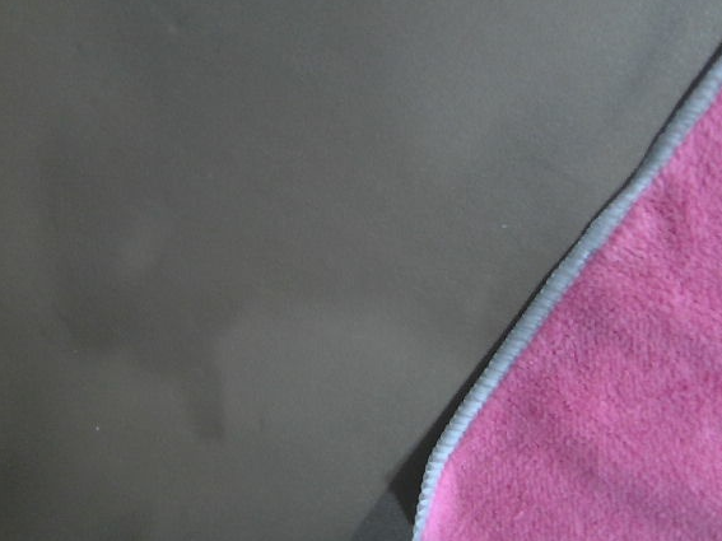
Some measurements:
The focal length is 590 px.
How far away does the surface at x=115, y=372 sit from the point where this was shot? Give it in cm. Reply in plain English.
I'd estimate 18.4 centimeters.

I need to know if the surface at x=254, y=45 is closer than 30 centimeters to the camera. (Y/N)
Y

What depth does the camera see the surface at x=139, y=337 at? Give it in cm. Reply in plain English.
18.3 centimeters, roughly.

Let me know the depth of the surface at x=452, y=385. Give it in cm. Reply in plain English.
It's roughly 18.1 centimeters from the lens.

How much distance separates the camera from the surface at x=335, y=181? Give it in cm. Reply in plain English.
The depth is 17.4 centimeters.

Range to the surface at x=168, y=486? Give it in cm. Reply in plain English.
18.9 centimeters or so.

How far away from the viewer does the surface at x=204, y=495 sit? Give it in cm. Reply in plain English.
It's about 18.9 centimeters away.

